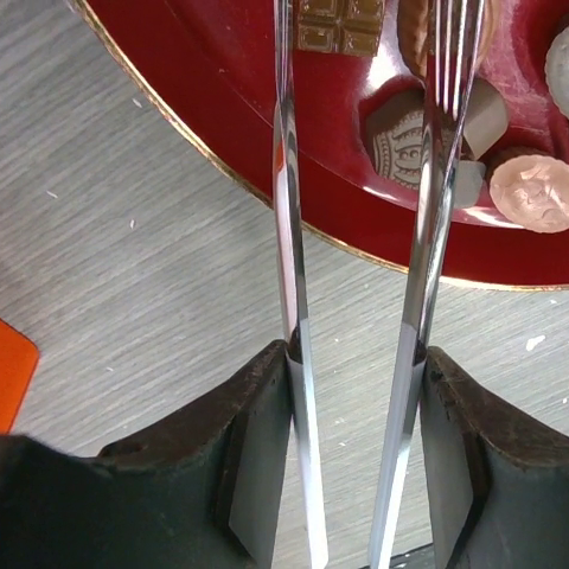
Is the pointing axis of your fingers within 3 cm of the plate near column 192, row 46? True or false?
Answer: false
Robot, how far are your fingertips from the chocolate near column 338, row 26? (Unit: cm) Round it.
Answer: 9 cm in a straight line.
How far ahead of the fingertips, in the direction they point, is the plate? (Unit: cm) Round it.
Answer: 5 cm along the approach axis.
